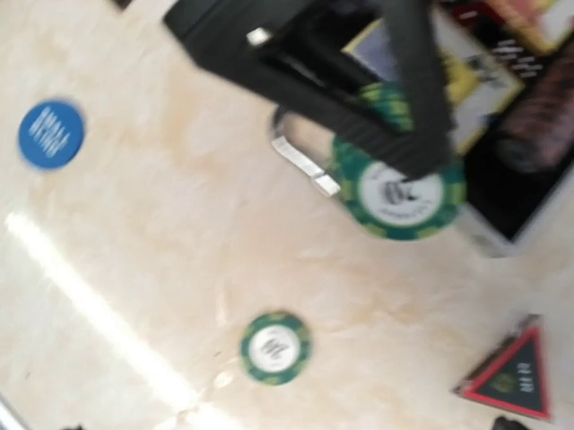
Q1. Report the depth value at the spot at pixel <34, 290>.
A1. 26.8 cm

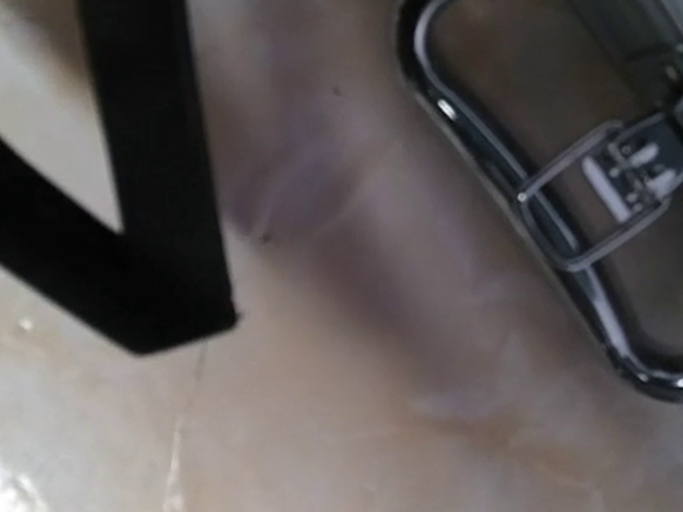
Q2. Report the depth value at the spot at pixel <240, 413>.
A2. 16.2 cm

